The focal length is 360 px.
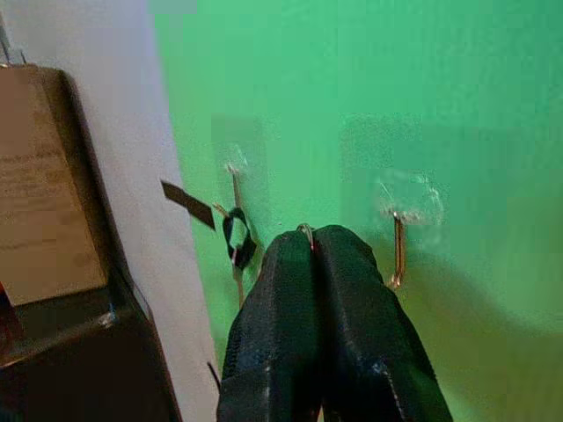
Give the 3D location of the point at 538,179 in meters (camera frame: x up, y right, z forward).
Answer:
(0.006, 0.058, 0.078)

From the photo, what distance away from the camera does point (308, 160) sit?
0.14 m

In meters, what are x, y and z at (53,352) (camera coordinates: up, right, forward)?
(-0.242, -0.371, 0.573)

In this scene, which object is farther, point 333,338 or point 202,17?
point 202,17

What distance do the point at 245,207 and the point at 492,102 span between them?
139 millimetres

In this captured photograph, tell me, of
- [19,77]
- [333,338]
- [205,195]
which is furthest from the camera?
[19,77]

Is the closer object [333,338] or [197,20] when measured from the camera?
[333,338]

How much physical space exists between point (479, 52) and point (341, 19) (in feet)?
0.15

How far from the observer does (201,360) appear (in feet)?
1.34

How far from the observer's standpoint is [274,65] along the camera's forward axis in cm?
14.3

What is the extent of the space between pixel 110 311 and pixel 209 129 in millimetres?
542

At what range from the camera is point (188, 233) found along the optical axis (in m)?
0.30

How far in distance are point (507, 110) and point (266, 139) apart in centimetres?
10.3

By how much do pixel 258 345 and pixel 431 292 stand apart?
71 mm

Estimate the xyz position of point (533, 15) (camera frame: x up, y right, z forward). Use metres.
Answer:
(0.039, 0.052, 0.071)

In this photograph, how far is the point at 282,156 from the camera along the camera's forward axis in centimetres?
15.6

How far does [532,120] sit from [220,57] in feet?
0.47

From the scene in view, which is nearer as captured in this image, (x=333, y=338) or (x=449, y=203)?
(x=333, y=338)

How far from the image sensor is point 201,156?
23.3 cm

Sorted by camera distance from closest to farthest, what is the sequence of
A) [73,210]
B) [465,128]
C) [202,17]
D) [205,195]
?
[465,128] < [202,17] < [205,195] < [73,210]

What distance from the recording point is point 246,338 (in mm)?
64

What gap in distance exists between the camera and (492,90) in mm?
81

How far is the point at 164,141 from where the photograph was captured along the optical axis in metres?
0.29
